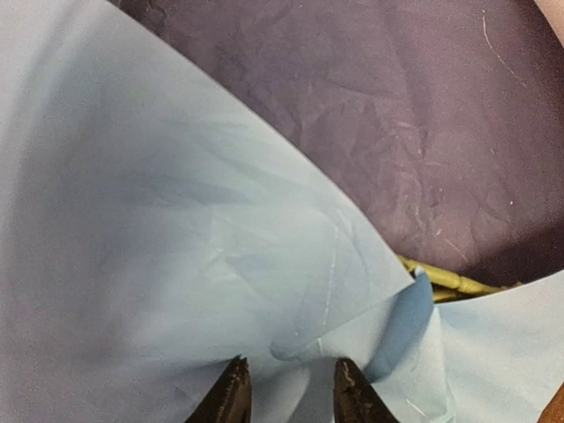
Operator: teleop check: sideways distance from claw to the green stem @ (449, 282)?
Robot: Right by 5.1 centimetres
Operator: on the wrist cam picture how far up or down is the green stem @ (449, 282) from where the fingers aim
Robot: Up by 3.3 centimetres
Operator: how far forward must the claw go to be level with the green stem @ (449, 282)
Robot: Roughly 0.8 centimetres
